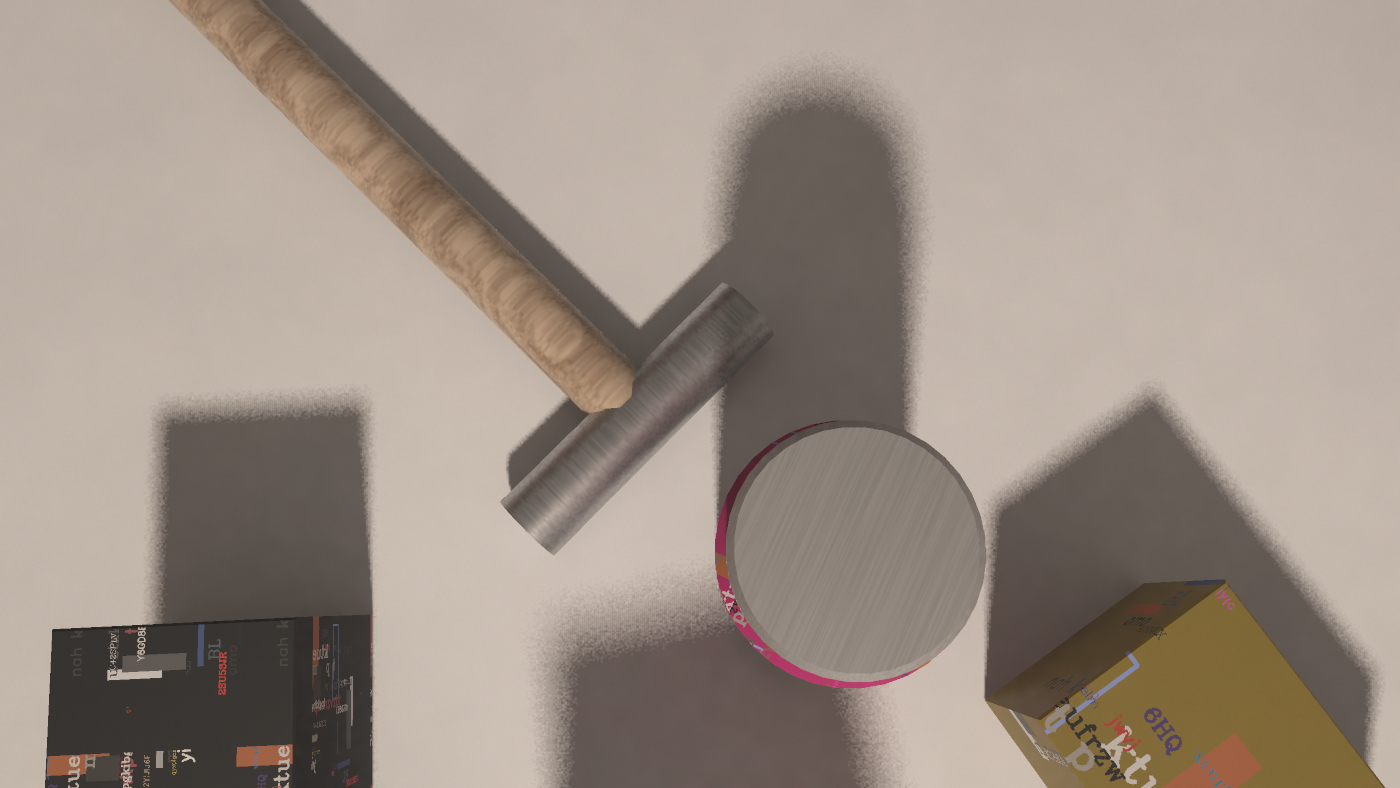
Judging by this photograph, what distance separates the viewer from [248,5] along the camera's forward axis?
438 mm

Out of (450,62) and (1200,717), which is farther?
(450,62)

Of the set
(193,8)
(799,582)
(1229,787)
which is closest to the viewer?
(799,582)

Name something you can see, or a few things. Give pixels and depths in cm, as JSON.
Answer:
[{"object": "hammer", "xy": [500, 283], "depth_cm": 41.6}]

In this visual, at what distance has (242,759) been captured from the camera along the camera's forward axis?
13.32 inches

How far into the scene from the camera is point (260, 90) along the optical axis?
44.1 centimetres

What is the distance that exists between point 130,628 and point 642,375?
177 millimetres

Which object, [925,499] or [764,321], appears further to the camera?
[764,321]

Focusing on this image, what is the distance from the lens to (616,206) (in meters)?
0.447

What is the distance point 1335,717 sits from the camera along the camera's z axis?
1.345 ft

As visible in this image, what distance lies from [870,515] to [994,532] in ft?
0.506

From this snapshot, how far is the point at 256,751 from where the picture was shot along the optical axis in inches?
13.34

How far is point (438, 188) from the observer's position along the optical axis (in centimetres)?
42.5

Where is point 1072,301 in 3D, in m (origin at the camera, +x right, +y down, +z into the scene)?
(0.138, -0.034, 0.437)

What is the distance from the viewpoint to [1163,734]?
0.343 m

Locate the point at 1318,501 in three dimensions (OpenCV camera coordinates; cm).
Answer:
(22.2, 3.8, 42.3)

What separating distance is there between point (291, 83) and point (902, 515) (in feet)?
0.931

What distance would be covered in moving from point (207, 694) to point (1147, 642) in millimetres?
275
